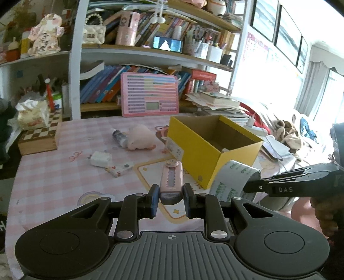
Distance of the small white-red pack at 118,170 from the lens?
39.9cm
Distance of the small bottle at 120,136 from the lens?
50.9cm
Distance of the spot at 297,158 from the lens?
137.8cm
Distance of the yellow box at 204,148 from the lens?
39.1cm
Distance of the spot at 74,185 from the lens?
33.3cm
